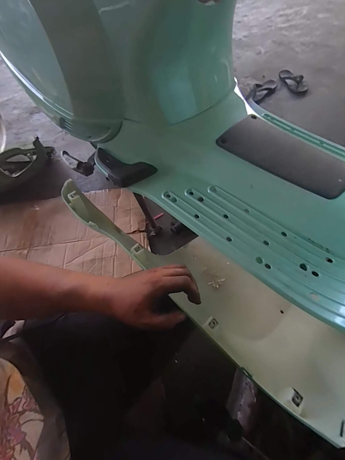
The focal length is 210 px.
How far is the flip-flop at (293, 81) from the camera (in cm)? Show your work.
Opposite edges: (284, 69), (305, 94)
Real span ≈ 19.5 cm
Span in pixels = √((305 − 284)² + (94 − 69)²) = 33 px
Distance from the camera = focal length × real span / span in pixels = 210 × 19.5 / 33 = 124.1 cm
